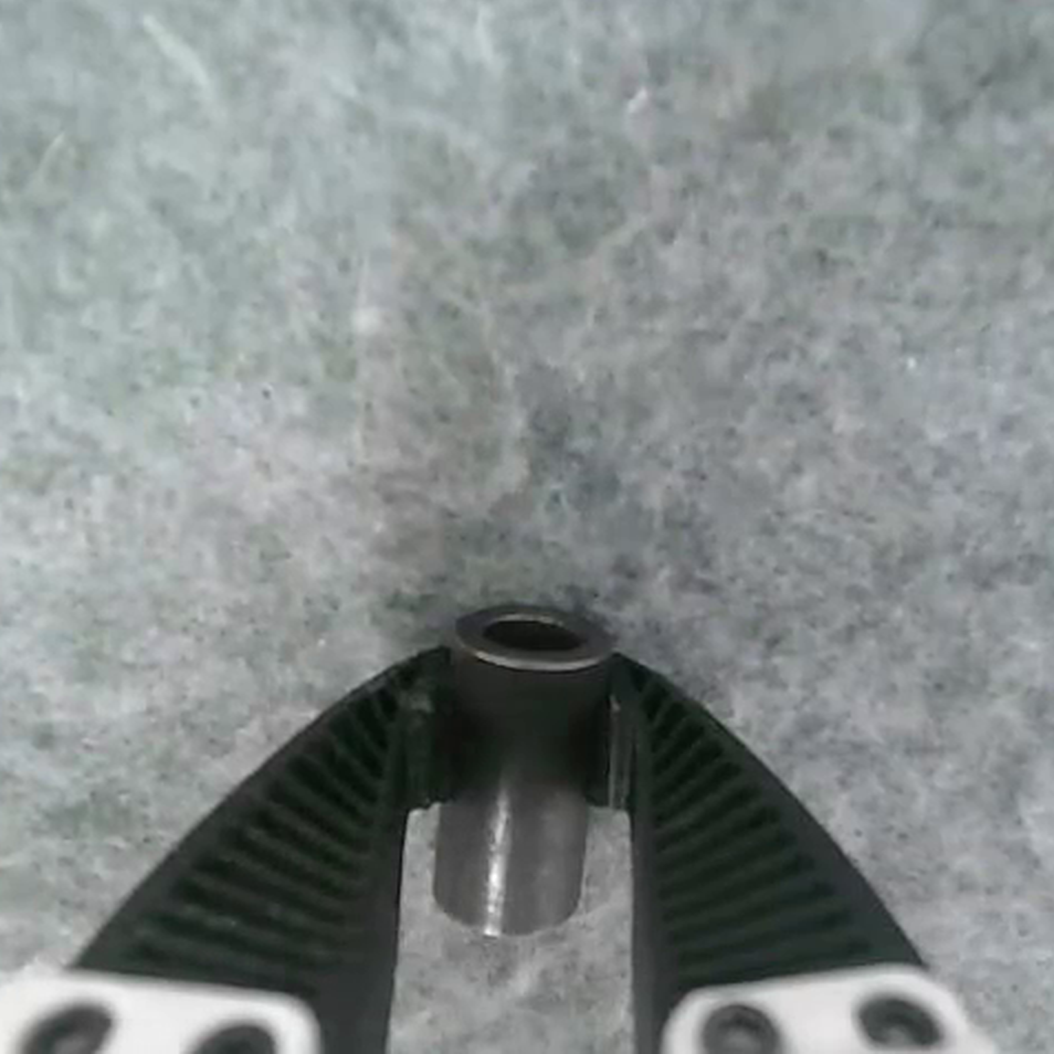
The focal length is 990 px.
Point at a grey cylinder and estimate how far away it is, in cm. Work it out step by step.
Pixel: (527, 661)
Endpoints: (511, 932), (533, 606)
Apparent span = sqrt((533 - 511)^2 + (932 - 606)^2) = 327 px
Physical span ≈ 3.7 cm
Depth = focal length * physical span / apparent span = 990 * 3.7 / 327 = 11.2 cm
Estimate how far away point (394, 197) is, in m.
0.108
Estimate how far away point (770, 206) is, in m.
0.108
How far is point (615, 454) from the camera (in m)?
0.115
